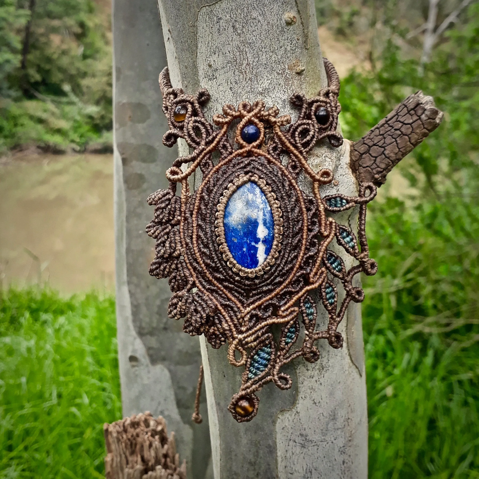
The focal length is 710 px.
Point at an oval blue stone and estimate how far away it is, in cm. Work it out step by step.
Pixel: (249, 225)
Edge pixels: (247, 183), (250, 268)
Apparent size = √((250 − 247)² + (268 − 183)²) = 85 px
Actual size ≈ 3.5 cm
Distance = focal length × actual size / apparent size = 710 × 3.5 / 85 = 29.2 cm
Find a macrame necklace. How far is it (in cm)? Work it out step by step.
Pixel: (256, 234)
Edge pixels: (244, 101), (256, 412)
Apparent size = √((256 − 244)² + (412 − 101)²) = 311 px
Actual size ≈ 12.6 cm
Distance = focal length × actual size / apparent size = 710 × 12.6 / 311 = 28.8 cm
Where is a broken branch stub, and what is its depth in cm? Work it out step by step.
Pixel: (393, 138)
Edge pixels: (354, 175), (433, 100)
Apparent size = √((433 − 354)² + (175 − 100)²) = 109 px
Actual size ≈ 4.4 cm
Distance = focal length × actual size / apparent size = 710 × 4.4 / 109 = 28.7 cm
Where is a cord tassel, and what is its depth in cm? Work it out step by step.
Pixel: (197, 399)
Edge pixels: (196, 423), (201, 364)
Apparent size = √((201 − 196)² + (423 − 364)²) = 59 px
Actual size ≈ 2.9 cm
Distance = focal length × actual size / apparent size = 710 × 2.9 / 59 = 34.9 cm
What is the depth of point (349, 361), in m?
0.293
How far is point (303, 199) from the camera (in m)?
0.286
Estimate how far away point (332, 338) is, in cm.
28.1
